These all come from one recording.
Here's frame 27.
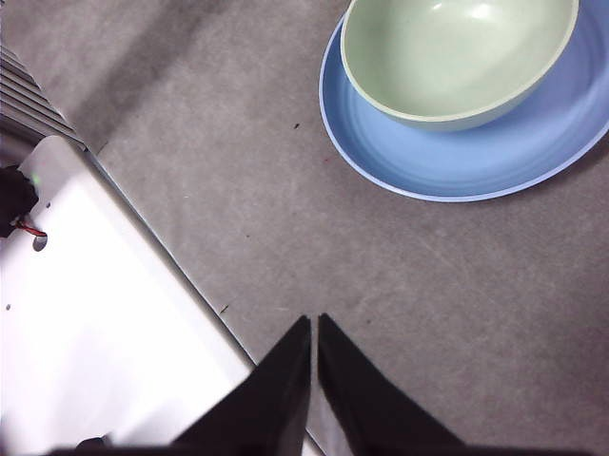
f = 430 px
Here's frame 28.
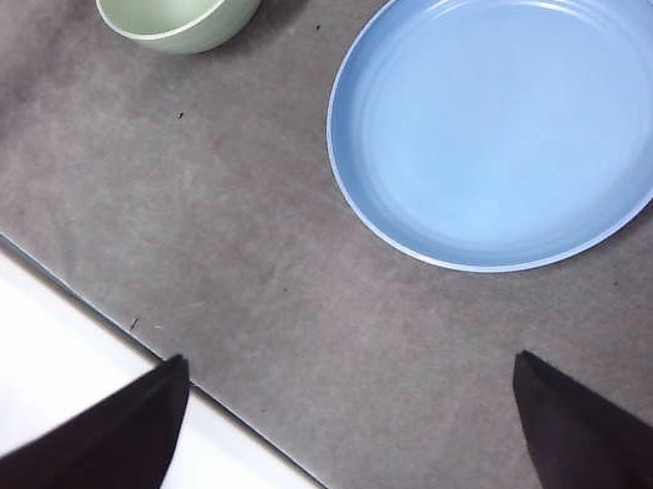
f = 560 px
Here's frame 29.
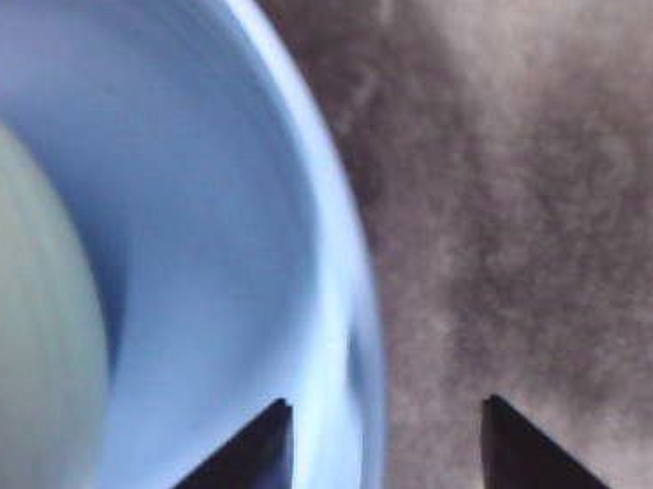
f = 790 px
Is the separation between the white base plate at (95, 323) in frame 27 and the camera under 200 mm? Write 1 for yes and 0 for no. 0
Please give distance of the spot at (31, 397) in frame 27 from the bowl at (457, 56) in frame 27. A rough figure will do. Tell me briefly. 451 mm or so.
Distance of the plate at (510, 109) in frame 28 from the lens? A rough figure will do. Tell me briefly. The plate at (510, 109) in frame 28 sits about 329 mm away.
